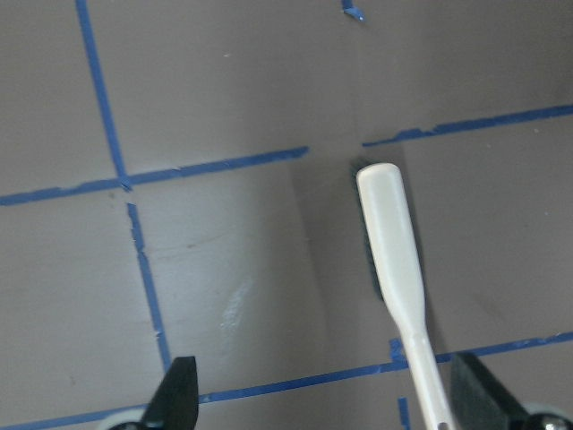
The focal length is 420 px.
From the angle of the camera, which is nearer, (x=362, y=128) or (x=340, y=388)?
(x=362, y=128)

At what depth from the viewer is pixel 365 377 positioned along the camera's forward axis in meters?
0.447

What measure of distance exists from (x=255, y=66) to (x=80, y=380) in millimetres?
370

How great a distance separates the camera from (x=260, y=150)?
0.409 metres

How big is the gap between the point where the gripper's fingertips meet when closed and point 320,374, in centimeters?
30.6

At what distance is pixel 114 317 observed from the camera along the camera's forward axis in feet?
1.406

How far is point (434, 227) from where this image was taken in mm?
426

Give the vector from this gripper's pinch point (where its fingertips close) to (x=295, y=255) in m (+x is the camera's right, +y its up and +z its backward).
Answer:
(-0.006, 0.017, -0.265)

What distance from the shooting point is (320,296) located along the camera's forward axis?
433 mm

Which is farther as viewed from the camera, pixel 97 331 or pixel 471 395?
pixel 97 331

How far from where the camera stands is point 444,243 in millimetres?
429

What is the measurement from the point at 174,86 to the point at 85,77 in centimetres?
8.4

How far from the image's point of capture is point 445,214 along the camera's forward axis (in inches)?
16.72

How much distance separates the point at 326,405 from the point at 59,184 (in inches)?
14.09

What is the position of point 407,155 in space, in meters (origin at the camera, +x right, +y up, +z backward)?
(0.119, 0.061, -0.415)

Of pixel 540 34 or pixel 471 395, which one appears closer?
pixel 471 395

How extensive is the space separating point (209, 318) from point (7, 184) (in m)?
0.238

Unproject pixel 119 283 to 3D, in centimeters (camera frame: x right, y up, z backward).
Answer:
(-17.3, -6.8, -42.4)

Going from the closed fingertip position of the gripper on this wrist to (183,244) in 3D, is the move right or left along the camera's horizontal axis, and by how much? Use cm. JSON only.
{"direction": "left", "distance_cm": 11.9}

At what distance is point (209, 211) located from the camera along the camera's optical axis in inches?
16.39

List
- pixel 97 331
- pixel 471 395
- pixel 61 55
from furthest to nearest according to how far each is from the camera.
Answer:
pixel 97 331 > pixel 61 55 > pixel 471 395

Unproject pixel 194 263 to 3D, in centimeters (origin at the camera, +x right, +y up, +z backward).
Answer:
(-9.6, -4.8, -42.3)

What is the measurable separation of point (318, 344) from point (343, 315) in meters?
0.041

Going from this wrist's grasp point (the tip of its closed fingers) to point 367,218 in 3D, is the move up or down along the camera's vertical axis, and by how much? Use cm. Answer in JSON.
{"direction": "up", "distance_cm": 5.6}

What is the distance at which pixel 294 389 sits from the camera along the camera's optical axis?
446 millimetres

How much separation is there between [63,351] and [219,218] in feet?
0.712

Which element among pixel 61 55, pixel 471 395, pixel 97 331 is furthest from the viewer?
pixel 97 331
